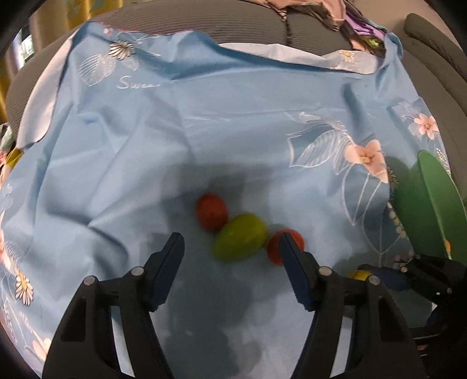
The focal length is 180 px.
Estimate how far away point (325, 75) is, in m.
0.363
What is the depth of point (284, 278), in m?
0.133
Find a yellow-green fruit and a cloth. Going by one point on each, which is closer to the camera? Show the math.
Yellow-green fruit: pixel (244, 234), depth: about 12.3 cm
Cloth: pixel (158, 121), depth: about 17.7 cm
Compare the depths: 12.3 < 17.7
Closer: yellow-green fruit
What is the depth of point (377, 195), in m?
0.147
